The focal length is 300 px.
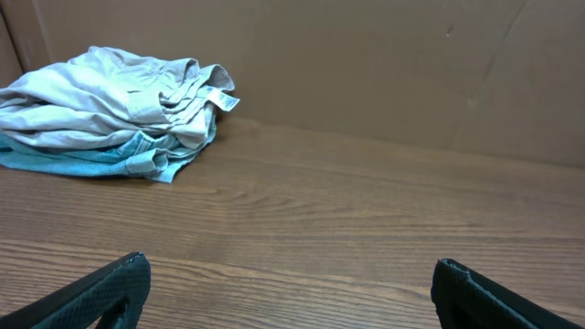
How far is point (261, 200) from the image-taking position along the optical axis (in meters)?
0.392

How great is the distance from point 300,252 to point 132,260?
253 millimetres

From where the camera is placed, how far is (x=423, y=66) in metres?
0.543

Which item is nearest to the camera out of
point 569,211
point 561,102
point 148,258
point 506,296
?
point 506,296

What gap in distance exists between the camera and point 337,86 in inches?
22.41

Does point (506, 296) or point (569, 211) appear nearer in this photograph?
point (506, 296)

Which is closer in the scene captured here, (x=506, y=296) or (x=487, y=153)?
(x=506, y=296)

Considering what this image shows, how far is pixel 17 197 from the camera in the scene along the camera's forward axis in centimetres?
32.8

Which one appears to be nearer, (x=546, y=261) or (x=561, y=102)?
(x=546, y=261)

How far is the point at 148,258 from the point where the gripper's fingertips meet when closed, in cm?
24.5

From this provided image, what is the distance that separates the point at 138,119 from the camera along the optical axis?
1.216 ft

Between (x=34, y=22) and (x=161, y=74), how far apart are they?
26.3 cm

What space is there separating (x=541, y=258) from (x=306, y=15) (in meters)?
0.492

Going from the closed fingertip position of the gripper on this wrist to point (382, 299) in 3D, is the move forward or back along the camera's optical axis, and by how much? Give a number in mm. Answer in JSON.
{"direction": "forward", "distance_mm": 193}

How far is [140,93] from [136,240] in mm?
201

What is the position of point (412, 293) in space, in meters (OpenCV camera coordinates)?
(0.121, 0.130, 0.299)

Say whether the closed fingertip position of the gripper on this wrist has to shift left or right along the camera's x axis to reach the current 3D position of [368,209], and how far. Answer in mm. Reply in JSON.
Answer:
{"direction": "right", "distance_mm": 105}

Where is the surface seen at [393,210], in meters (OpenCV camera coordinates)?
(0.141, 0.064, 0.418)

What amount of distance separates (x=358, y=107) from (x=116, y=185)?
1.440ft

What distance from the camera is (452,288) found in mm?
85

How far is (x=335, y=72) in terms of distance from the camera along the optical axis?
0.555 meters

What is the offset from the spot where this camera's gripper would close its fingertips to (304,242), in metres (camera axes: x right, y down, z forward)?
(0.014, 0.055, 0.244)

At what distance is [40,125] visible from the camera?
0.348m

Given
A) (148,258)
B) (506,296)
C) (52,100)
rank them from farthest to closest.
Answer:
(52,100) > (148,258) > (506,296)

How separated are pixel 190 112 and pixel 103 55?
20.0 centimetres

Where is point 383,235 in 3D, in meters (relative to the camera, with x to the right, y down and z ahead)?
(0.112, 0.087, 0.369)

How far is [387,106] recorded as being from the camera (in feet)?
1.931
